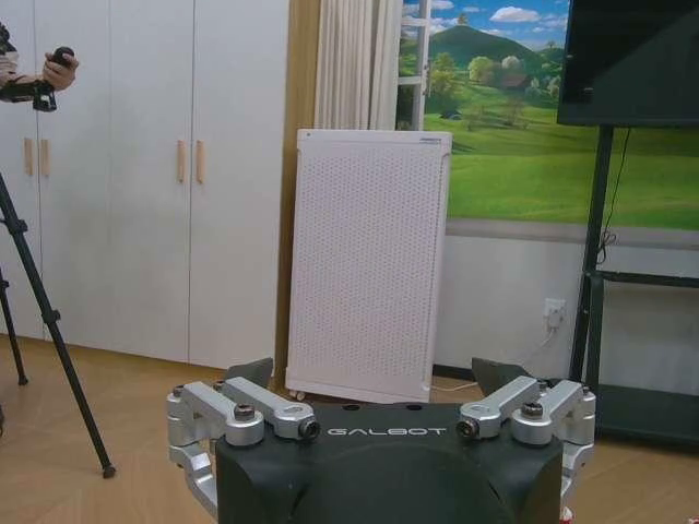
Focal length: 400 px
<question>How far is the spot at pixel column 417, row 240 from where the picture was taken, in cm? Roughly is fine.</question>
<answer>The spot at pixel column 417, row 240 sits about 122 centimeters away.</answer>
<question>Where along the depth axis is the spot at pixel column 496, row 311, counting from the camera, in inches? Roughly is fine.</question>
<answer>Somewhere near 64 inches.</answer>
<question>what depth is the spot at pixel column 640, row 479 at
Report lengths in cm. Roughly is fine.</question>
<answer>The spot at pixel column 640, row 479 sits about 115 centimeters away.</answer>
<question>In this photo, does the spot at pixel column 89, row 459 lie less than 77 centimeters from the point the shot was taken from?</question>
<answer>Nope.</answer>
